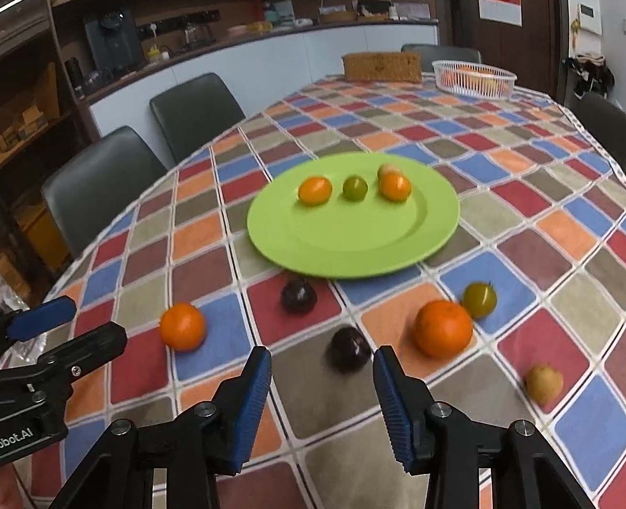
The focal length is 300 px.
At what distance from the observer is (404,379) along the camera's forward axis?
90 mm

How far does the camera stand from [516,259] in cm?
22.8

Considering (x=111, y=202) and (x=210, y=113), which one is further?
(x=210, y=113)

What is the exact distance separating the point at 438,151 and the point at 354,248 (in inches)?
9.95

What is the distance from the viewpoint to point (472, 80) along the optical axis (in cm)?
62.5

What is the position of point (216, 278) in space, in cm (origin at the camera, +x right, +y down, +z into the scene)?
(-9.4, 2.2, 27.8)

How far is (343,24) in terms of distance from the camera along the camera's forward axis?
1.515 m

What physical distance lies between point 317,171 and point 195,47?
1544 millimetres

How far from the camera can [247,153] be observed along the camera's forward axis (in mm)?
509

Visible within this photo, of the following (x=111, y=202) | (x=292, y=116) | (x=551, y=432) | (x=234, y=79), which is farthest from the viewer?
(x=234, y=79)

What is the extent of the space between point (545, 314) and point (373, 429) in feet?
0.545

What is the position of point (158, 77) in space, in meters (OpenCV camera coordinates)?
(-0.592, -0.686, 0.875)

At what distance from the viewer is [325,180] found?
319 millimetres

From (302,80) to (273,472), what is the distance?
2079 mm

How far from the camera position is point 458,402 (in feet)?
0.506

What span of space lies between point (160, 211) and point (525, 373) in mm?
488

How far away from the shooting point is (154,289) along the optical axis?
0.936 feet

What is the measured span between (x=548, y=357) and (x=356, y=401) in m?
0.148

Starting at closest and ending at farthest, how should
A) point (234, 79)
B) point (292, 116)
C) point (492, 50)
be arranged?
1. point (292, 116)
2. point (234, 79)
3. point (492, 50)

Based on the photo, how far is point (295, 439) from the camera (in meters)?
0.158

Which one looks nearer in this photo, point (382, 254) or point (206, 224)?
point (382, 254)

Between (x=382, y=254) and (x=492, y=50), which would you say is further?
(x=492, y=50)

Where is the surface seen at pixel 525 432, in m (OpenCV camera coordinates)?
(0.060, 0.049, 0.056)
